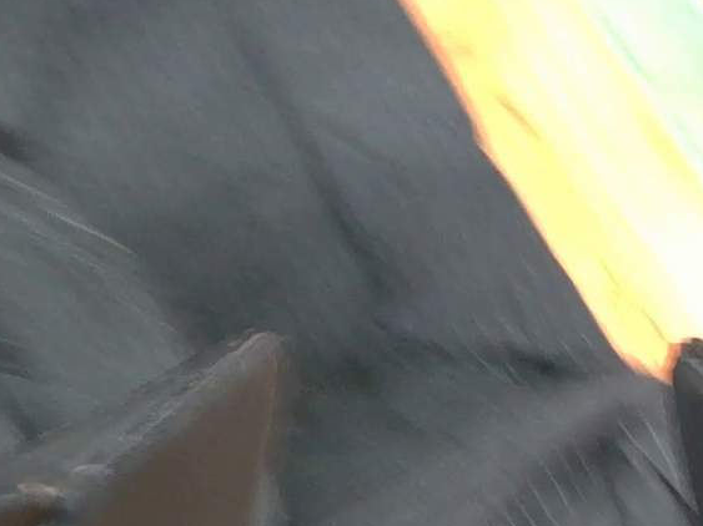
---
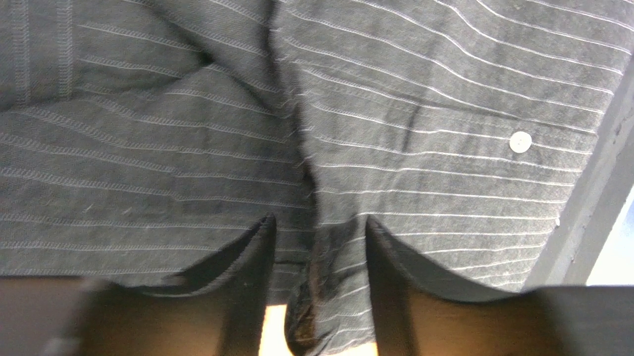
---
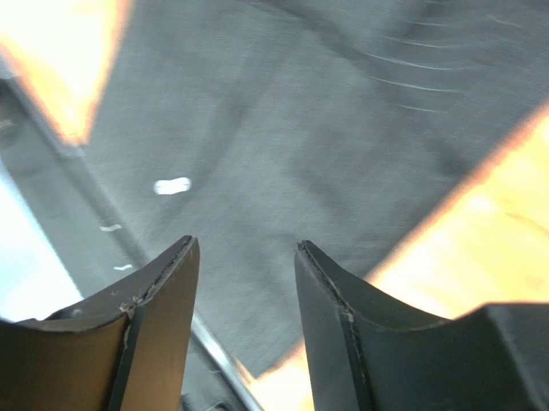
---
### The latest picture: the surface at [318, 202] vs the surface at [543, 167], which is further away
The farther one is the surface at [318, 202].

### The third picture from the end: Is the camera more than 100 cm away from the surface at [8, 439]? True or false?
false

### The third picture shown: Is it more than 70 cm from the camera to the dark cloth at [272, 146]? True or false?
false

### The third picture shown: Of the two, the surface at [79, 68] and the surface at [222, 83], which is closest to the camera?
It's the surface at [222, 83].

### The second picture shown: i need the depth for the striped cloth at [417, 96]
Maybe 15.4 cm.

